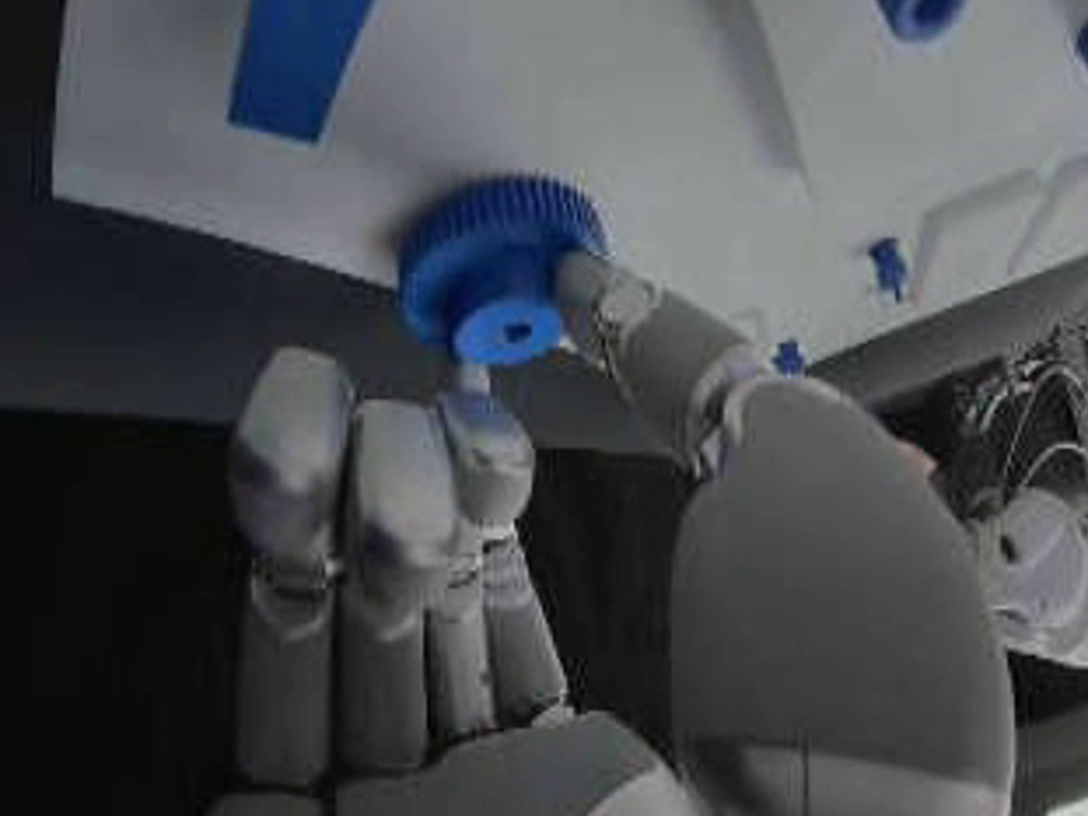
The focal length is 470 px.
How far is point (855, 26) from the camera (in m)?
0.06
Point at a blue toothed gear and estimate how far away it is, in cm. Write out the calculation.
Pixel: (481, 271)
Opposite edges: (450, 347), (543, 179)
Size in pixels = √((543 - 450)² + (347 - 179)²) = 192 px
Actual size ≈ 4.5 cm
Depth = focal length × actual size / size in pixels = 470 × 4.5 / 192 = 11.0 cm
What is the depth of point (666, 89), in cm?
8.9
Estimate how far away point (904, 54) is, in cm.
6.9
